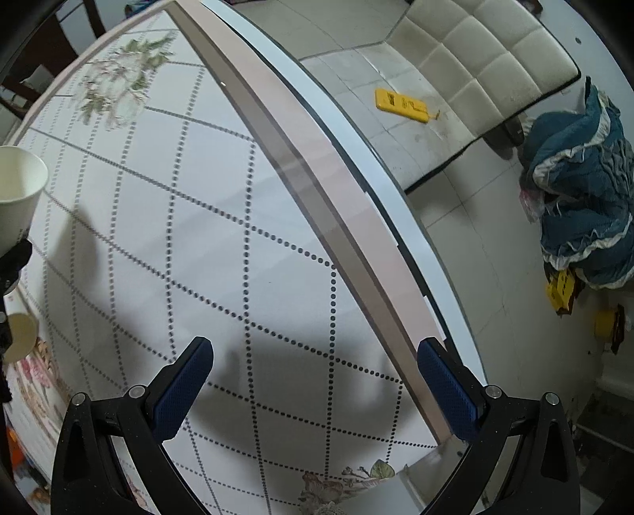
the spot at pixel (374,300) distance from viewpoint: 0.165 m
the spot at pixel (398,274) depth from viewpoint: 0.166 m
the spot at pixel (281,64) farther than the spot at pixel (138,437) by: 0.109 m
viewer distance to the spot at pixel (295,432): 0.160 m
the spot at pixel (295,432) to the spot at pixel (138,437) dist: 0.147 m
the spot at pixel (189,442) camera distance: 0.149 m
